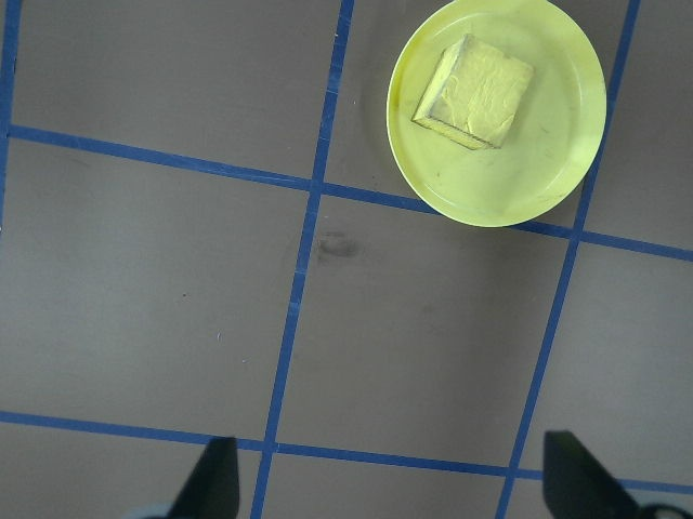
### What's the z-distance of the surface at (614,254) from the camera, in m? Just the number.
0.458

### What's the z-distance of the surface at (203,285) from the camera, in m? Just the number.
0.420

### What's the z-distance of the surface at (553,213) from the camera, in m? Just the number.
0.444

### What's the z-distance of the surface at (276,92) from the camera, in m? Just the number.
0.398

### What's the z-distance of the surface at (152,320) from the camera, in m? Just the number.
0.420

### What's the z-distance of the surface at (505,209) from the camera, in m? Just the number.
0.430

